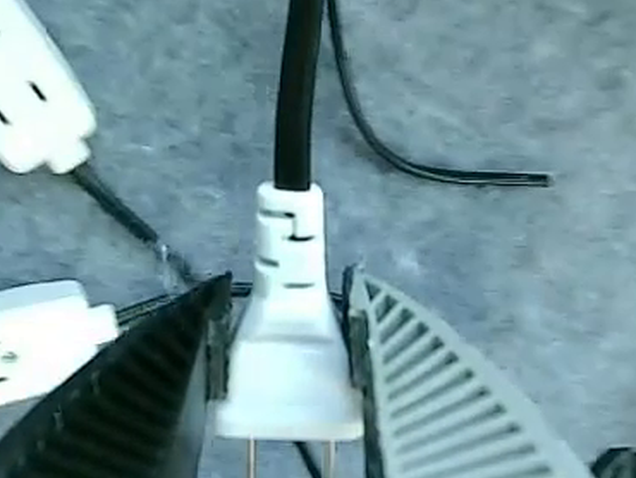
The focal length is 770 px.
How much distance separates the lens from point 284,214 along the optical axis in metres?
0.126

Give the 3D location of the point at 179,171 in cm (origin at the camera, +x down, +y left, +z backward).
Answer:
(-2.1, 4.3, -24.0)

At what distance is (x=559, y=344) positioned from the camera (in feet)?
0.962

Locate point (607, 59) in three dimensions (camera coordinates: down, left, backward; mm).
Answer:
(-60, -97, -261)

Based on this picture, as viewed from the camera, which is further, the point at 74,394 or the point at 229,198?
the point at 229,198

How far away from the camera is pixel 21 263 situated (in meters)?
0.238

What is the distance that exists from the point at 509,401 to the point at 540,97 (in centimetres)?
18.1

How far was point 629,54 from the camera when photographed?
26.2 centimetres

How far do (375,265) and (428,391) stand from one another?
0.536 feet

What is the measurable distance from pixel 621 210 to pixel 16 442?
0.789 ft

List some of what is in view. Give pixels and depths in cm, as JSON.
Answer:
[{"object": "white rectangular outlet socket", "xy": [2, 346], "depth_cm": 22.9}, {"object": "white multi-slot outlet block", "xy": [2, 69], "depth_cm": 20.1}, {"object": "white moulded two-prong plug", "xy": [289, 365], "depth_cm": 12.4}]

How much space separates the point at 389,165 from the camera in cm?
25.5

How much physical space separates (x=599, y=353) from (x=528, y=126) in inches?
3.73

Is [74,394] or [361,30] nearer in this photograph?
[74,394]

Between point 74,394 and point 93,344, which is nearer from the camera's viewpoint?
point 74,394

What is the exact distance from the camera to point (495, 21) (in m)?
0.248

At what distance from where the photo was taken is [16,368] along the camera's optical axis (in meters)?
0.232

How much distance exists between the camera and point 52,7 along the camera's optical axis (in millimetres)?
216
